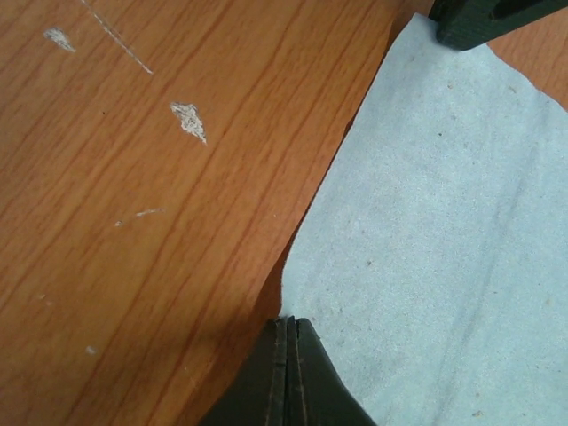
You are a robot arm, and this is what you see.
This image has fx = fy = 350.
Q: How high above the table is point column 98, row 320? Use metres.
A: 0.000 m.
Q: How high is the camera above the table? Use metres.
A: 0.098 m.
